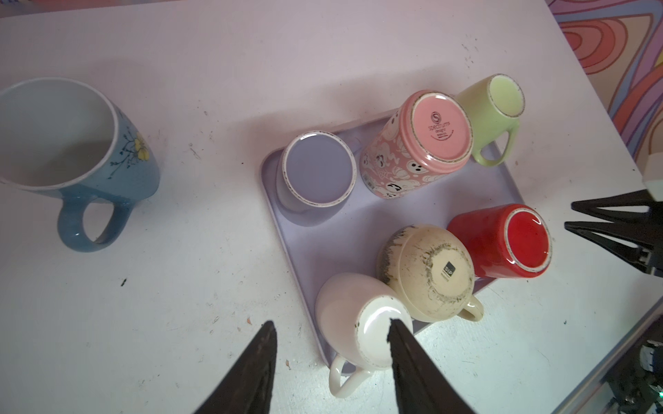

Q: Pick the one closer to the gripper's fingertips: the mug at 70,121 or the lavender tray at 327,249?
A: lavender tray
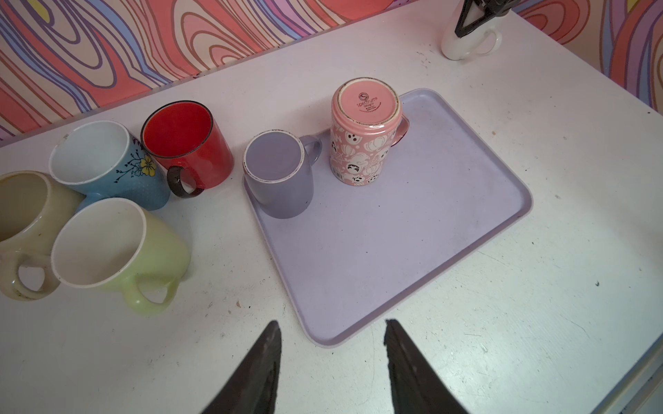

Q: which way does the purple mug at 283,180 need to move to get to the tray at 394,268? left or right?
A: right
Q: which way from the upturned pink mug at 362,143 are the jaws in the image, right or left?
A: left
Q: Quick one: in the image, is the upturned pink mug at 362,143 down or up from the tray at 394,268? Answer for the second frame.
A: up
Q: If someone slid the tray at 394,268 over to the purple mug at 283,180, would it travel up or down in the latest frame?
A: up
